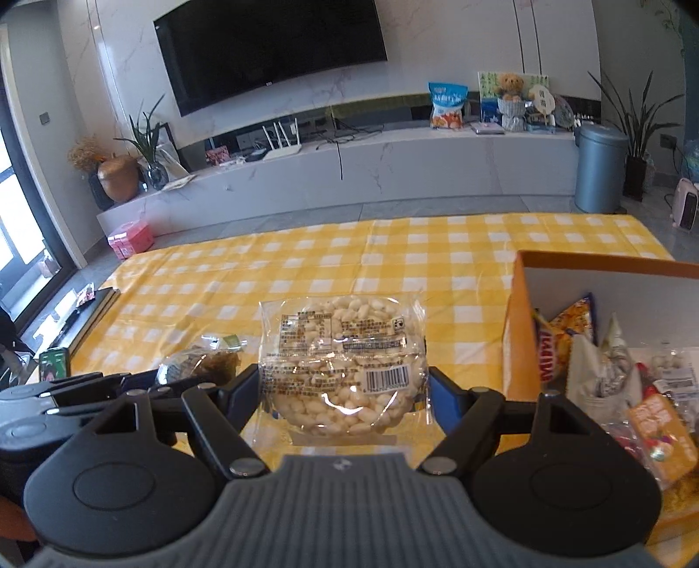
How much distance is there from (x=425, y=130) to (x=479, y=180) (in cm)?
36.6

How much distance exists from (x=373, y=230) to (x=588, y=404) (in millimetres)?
416

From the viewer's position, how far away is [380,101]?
1.462m

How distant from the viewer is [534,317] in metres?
0.231

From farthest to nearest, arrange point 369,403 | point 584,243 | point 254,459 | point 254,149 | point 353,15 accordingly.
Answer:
point 254,149
point 353,15
point 584,243
point 369,403
point 254,459

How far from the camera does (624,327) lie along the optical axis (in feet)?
0.762

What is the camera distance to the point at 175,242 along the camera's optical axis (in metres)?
1.786

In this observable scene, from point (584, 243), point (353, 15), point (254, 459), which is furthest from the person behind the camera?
point (353, 15)

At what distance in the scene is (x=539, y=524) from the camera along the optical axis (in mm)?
37

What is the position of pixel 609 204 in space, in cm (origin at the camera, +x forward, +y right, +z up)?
(107.7, 119.9, 40.7)

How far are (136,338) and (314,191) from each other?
1291 mm

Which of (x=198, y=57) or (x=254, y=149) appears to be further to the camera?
(x=254, y=149)

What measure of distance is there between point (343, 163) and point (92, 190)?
6.343 feet

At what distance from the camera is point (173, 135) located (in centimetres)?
174.1

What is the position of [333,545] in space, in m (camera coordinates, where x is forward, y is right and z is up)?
(0.038, -0.001, -0.037)

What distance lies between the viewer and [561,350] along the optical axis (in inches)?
8.59

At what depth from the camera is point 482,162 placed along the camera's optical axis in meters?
1.325

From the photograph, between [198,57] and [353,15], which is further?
[198,57]

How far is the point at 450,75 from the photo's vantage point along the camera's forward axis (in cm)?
128.7

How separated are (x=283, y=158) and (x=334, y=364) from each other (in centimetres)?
155.8

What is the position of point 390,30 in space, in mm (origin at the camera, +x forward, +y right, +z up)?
(1188, 226, 1271)

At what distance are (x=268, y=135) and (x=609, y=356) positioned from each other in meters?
1.822

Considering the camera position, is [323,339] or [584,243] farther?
[584,243]
